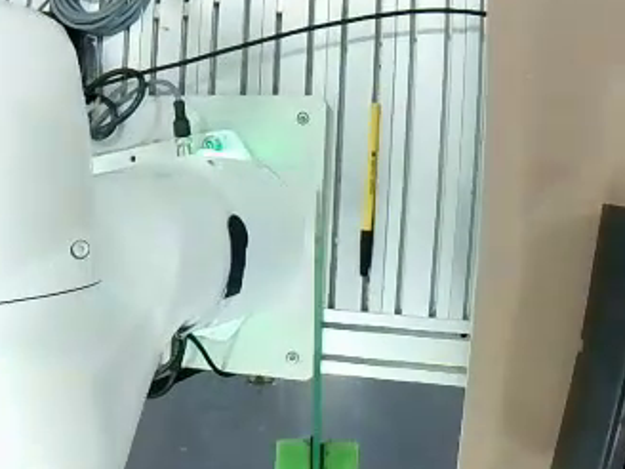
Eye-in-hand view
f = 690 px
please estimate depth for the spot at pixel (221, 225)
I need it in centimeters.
~44.3 cm
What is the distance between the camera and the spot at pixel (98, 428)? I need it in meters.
~0.283 m
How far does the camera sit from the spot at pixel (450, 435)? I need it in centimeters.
~133.9 cm
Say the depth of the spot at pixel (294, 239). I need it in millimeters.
~589 mm
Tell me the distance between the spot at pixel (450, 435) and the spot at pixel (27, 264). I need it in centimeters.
~122.4 cm
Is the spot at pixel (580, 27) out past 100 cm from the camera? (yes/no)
No
